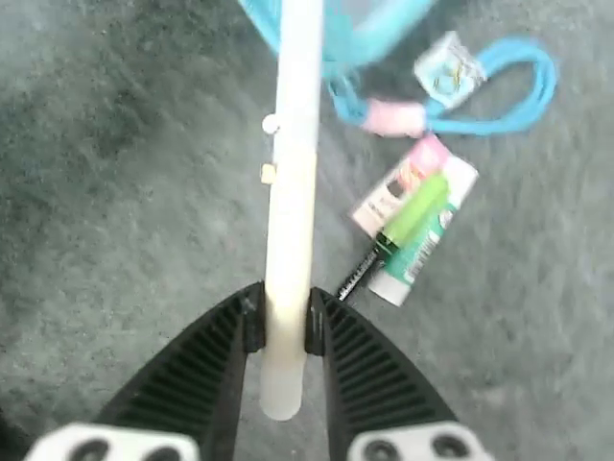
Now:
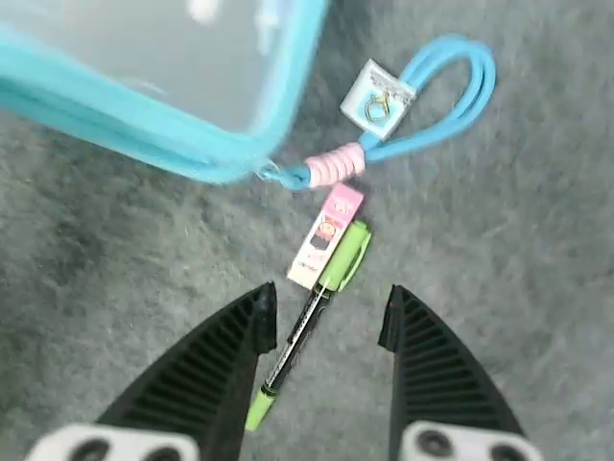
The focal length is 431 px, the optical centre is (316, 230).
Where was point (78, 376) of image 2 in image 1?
[75, 270]
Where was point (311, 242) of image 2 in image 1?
[388, 186]
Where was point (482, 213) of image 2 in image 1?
[542, 214]
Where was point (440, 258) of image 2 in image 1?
[494, 248]
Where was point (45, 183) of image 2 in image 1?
[122, 41]
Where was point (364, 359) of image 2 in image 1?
[392, 333]
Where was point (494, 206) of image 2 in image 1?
[555, 210]
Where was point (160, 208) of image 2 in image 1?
[236, 108]
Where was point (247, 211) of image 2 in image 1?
[324, 140]
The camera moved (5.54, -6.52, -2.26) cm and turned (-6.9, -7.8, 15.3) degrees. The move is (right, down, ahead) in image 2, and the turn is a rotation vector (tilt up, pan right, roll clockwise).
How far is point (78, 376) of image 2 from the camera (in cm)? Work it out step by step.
Match in image 1: (75, 270)
Lens distortion: small
Without the rotation = (75, 270) rotated by (6.9, 7.8, -15.3) degrees = (159, 268)
Disparity in y = 268 − 376 = -108 px
Pixels from centre = 268 − 230 = 38 px
Depth = (focal length × move down − pixels from centre × move ahead) / disparity = (431 × (-6.52) − 38 × (-2.26)) / (-108) = (-2810.12 − (-85.88)) / (-108) = -2724.24 / (-108) = 25.2 cm
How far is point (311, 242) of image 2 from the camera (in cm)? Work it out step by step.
Match in image 1: (388, 186)
Lens distortion: small
Without the rotation = (388, 186) rotated by (6.9, 7.8, -15.3) degrees = (430, 104)
Disparity in y = 104 − 242 = -138 px
Pixels from centre = 104 − 230 = -126 px
Depth = (focal length × move down − pixels from centre × move ahead) / disparity = (431 × (-6.52) − (-126) × (-2.26)) / (-138) = (-2810.12 − 284.76) / (-138) = -3094.88 / (-138) = 22.4 cm
